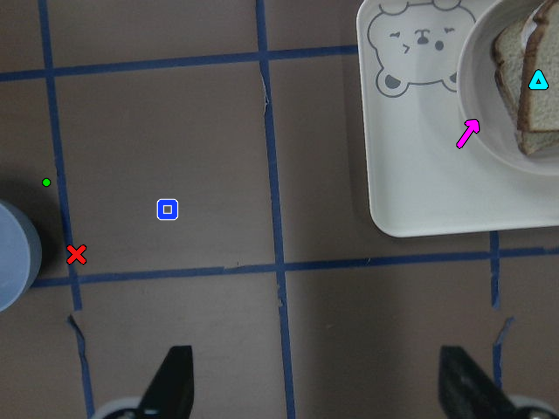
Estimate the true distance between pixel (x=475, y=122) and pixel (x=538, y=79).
8 centimeters
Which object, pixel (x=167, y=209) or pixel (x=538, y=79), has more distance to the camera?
pixel (x=167, y=209)
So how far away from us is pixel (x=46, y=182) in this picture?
47 centimeters
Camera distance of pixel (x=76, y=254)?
48 centimeters
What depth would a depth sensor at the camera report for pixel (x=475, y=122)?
44 centimeters
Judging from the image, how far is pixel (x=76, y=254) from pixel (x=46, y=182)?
9 centimeters
